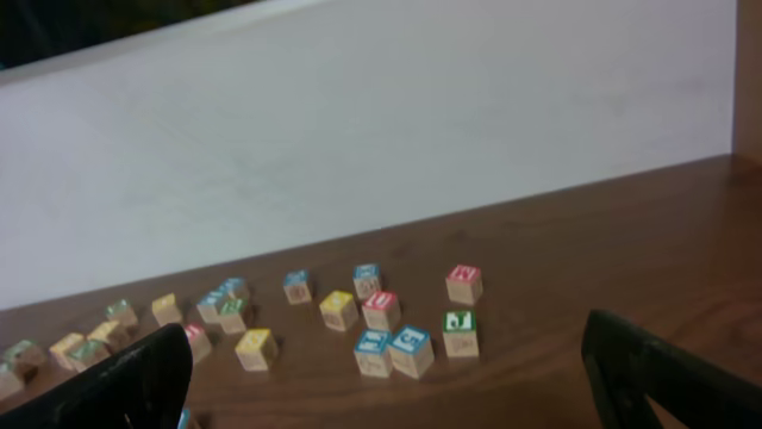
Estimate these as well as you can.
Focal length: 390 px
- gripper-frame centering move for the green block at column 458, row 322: Right by 7.6 centimeters, then down by 17.6 centimeters
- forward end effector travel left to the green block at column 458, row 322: 22.0 centimeters
